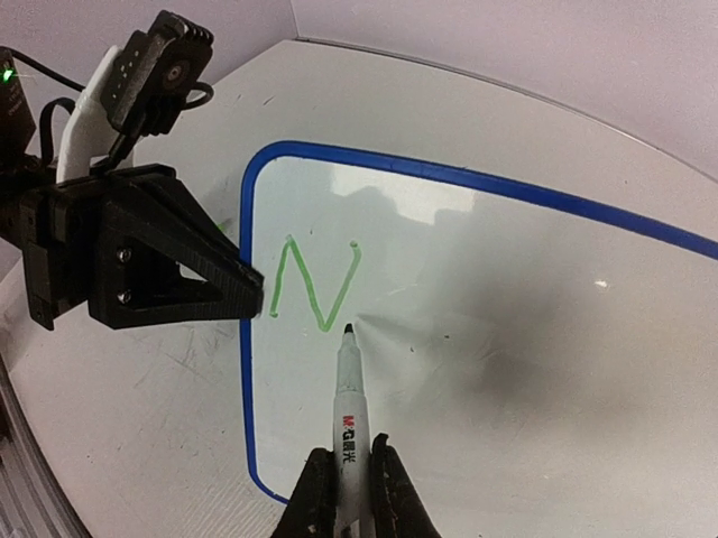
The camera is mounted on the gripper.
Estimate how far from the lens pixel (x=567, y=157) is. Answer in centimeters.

38.6 centimeters

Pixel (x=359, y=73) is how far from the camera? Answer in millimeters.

540 millimeters

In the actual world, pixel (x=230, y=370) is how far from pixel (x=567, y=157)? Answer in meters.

0.418 meters

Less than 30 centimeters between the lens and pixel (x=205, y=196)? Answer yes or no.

no

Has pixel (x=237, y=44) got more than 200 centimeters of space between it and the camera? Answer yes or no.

no

